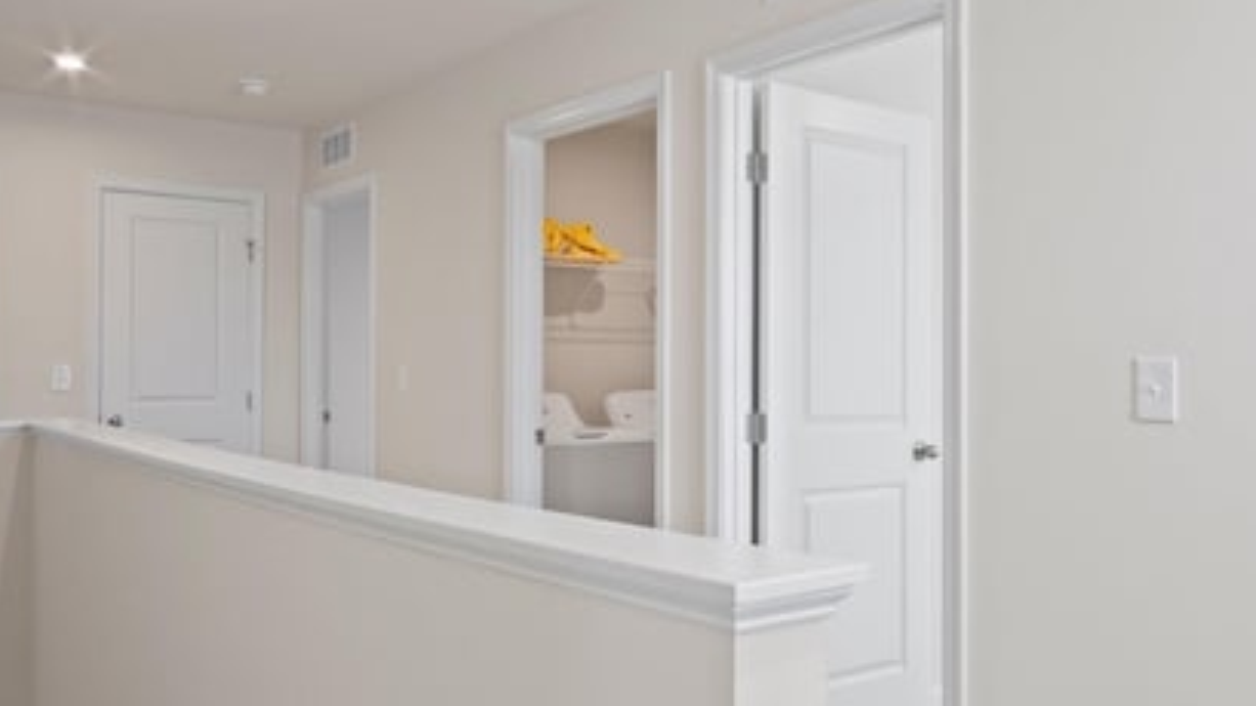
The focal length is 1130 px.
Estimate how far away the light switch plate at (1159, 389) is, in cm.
219.3
